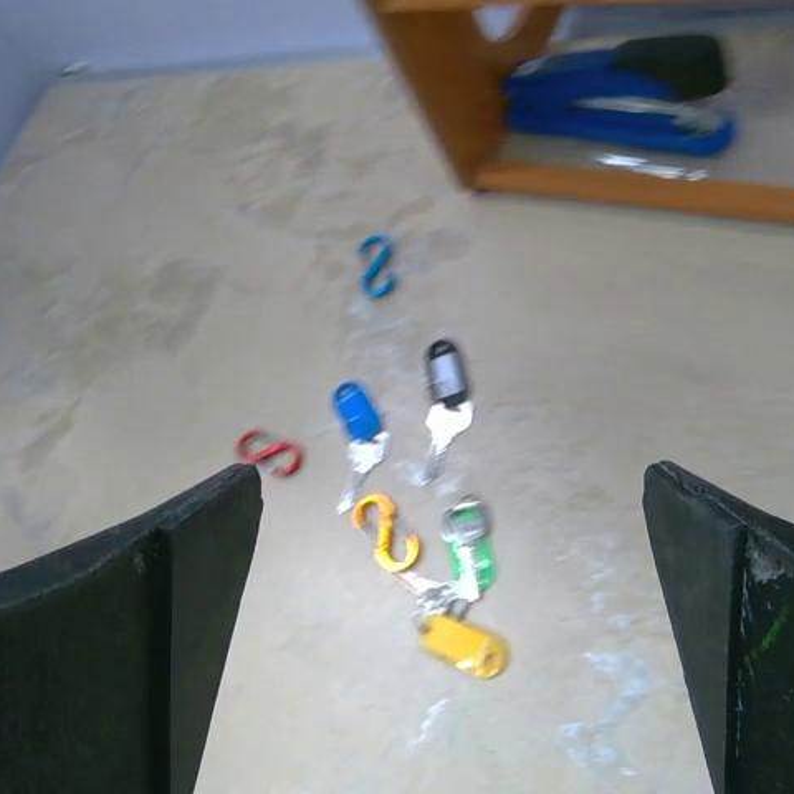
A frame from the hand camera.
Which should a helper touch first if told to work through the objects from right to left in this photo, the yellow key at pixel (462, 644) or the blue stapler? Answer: the blue stapler
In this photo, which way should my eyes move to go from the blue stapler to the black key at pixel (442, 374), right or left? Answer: left
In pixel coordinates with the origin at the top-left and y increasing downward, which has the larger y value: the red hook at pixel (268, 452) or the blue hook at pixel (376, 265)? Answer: the red hook
